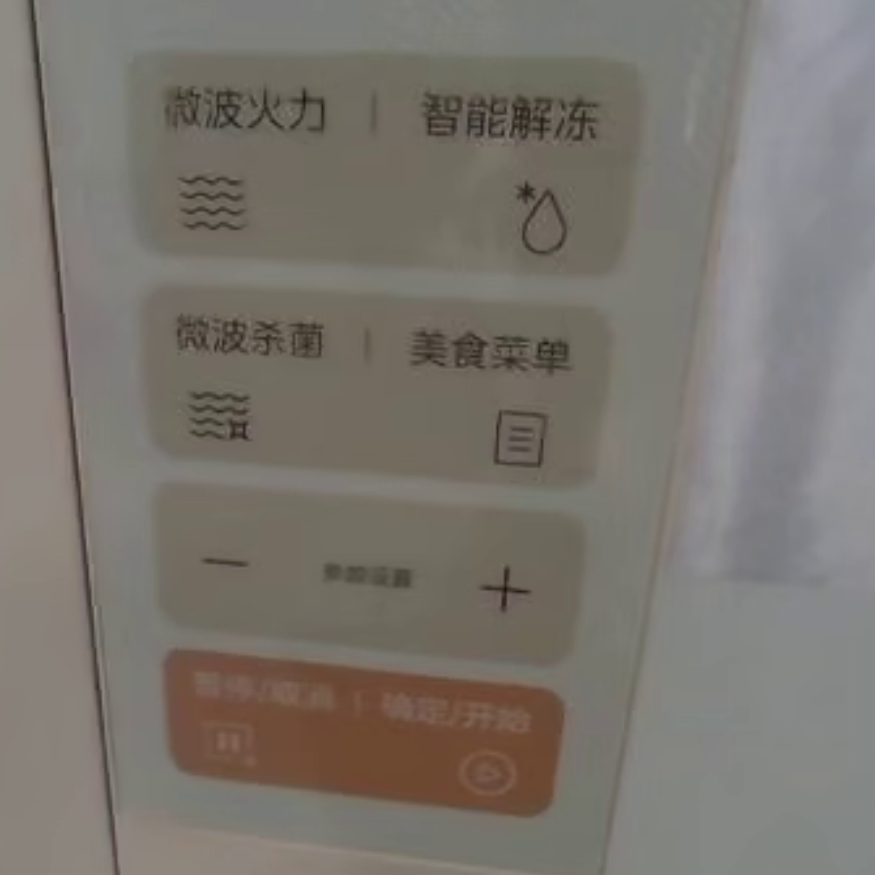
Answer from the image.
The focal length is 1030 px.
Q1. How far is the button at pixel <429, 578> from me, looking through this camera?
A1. about 139 mm

